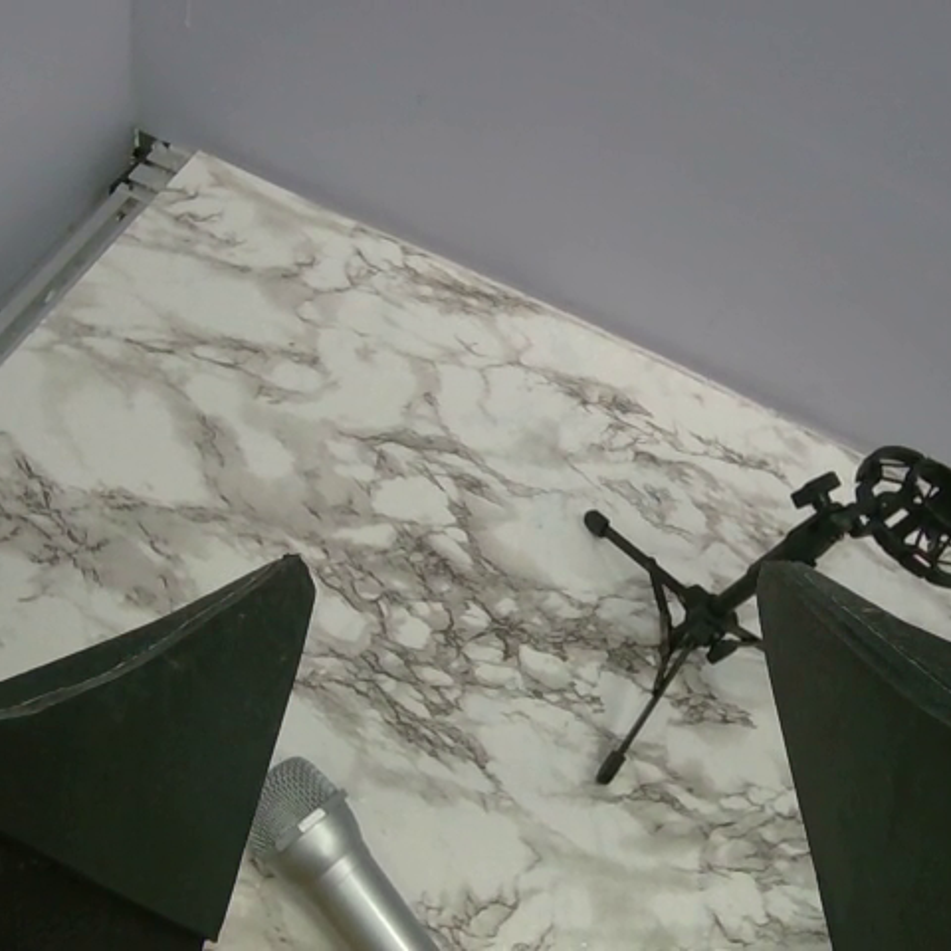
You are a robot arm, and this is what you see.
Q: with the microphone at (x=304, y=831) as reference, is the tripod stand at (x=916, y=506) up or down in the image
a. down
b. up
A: b. up
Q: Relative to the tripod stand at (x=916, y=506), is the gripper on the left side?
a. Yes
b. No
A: a. Yes
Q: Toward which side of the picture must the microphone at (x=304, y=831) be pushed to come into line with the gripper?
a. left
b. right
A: b. right
